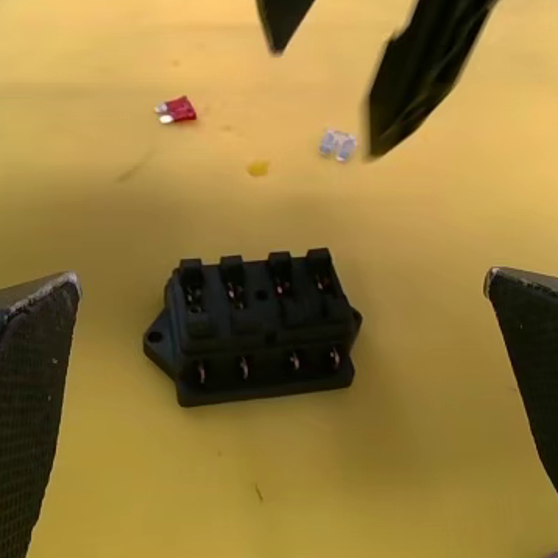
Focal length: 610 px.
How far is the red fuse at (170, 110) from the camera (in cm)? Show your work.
True size ≈ 2.0 cm
Opposite edges: (156, 113), (193, 107)
Size in the image = √((193 − 156)² + (113 − 107)²) = 37 px
Depth = focal length × true size ÷ size in the image = 610 × 2.0 ÷ 37 = 33.0 cm
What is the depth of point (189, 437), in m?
0.202
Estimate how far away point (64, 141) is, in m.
0.306
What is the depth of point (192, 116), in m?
0.325
